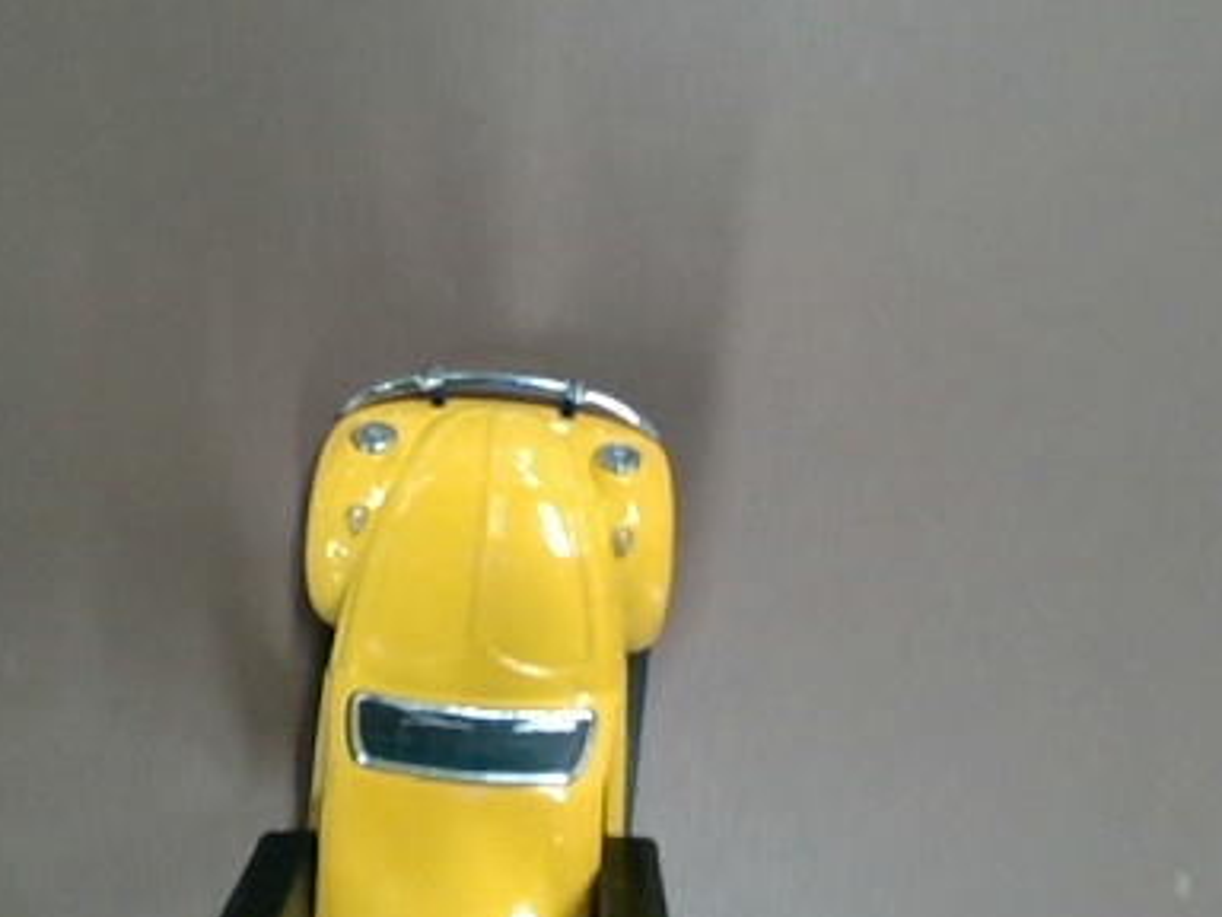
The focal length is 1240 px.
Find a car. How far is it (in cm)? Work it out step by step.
Pixel: (469, 746)
Opposite edges: (313, 764), (634, 764)
Span in pixels = 634 - 313 = 321 px
Physical span ≈ 4.0 cm
Depth = focal length * physical span / span in pixels = 1240 * 4.0 / 321 = 15.5 cm
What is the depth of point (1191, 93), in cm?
17.3
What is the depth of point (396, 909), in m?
0.148
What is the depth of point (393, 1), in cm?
16.1
